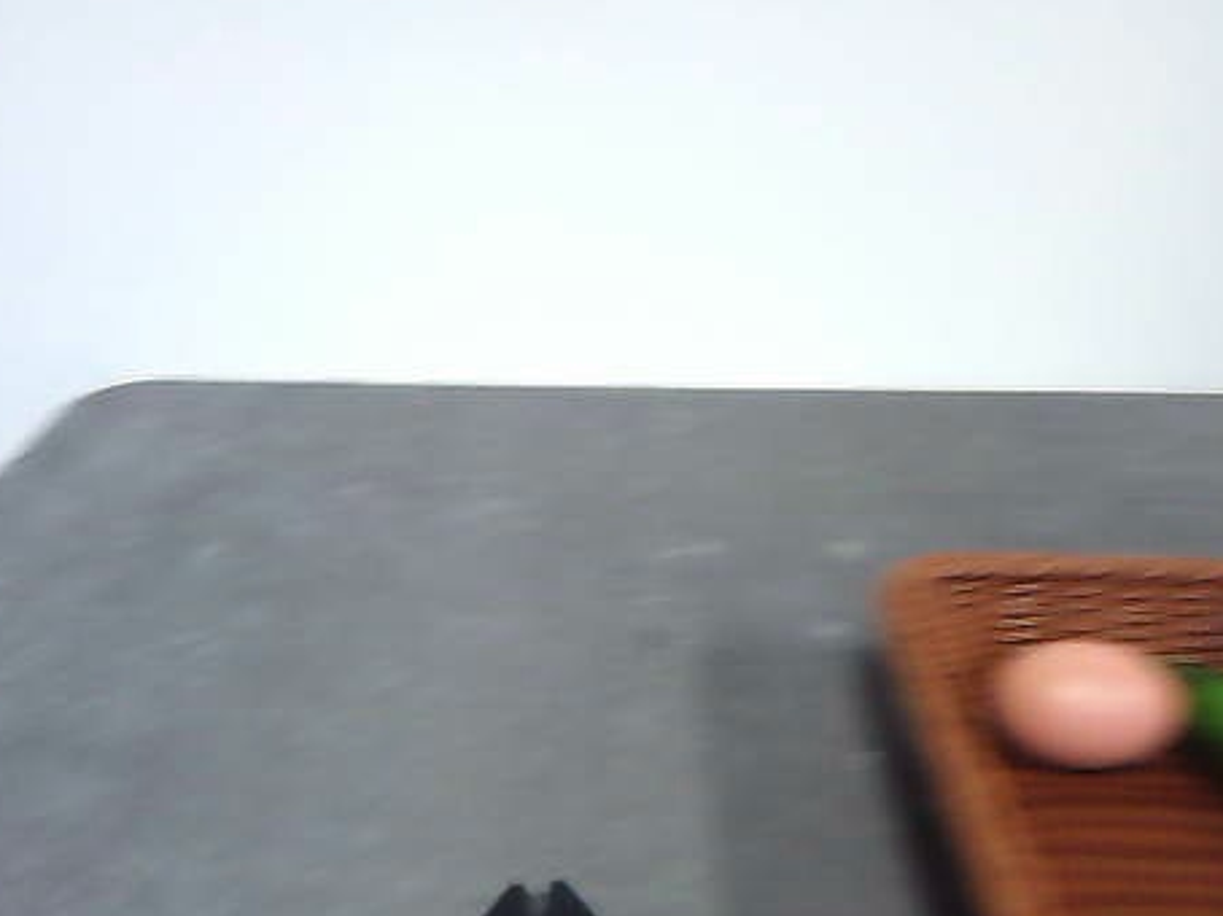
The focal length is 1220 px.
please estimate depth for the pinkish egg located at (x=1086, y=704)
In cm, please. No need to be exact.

41

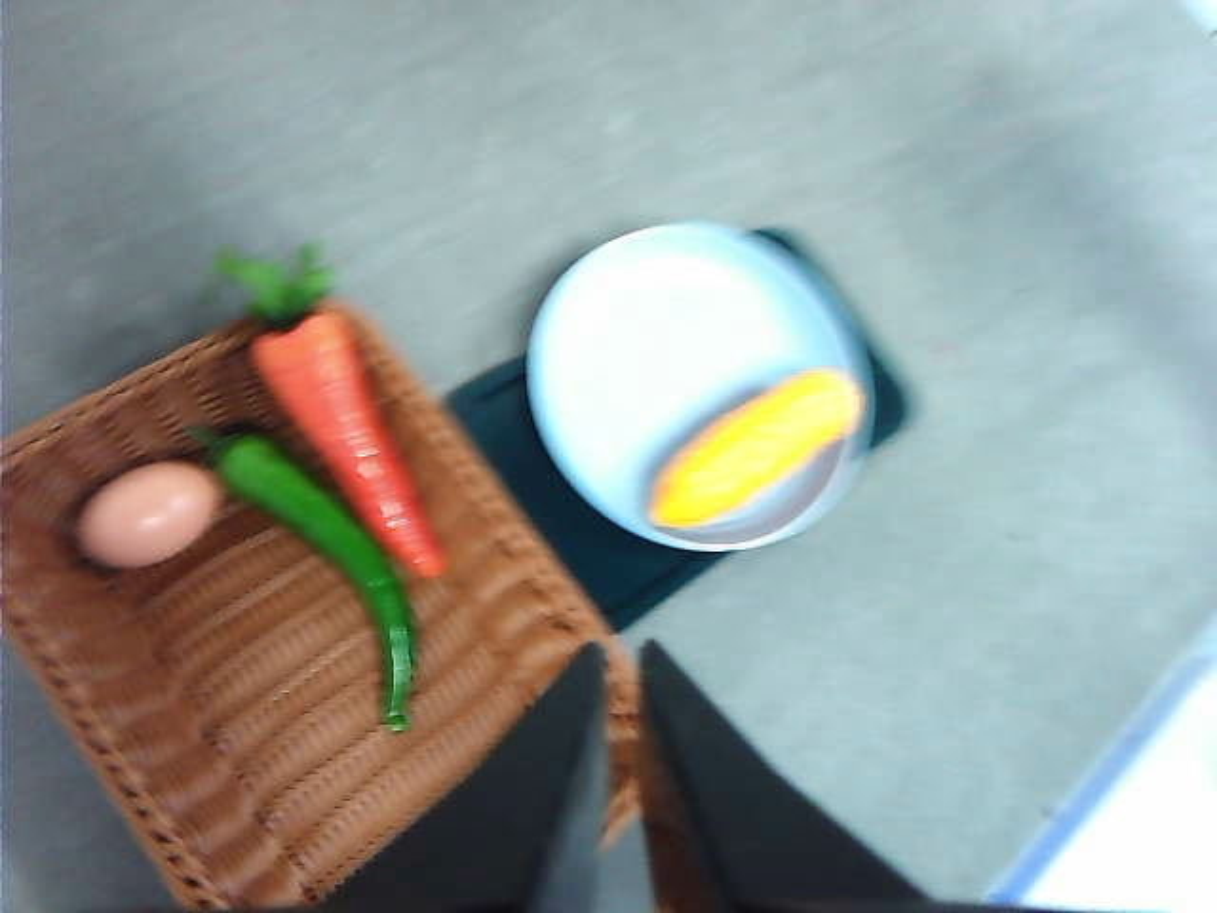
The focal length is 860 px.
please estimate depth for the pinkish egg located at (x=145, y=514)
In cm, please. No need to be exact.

39

